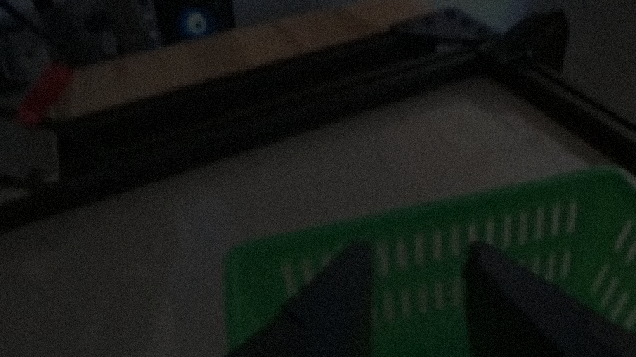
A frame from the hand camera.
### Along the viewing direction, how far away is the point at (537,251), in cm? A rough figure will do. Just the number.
20

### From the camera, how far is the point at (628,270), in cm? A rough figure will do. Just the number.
18

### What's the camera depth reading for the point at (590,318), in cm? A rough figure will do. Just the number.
7

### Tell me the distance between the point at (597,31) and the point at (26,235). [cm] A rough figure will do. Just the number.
241

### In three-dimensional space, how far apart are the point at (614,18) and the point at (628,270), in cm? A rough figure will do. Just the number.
251

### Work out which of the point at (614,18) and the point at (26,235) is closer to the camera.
point at (26,235)

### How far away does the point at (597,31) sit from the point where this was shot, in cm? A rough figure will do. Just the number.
216

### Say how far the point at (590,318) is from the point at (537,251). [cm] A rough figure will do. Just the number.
14

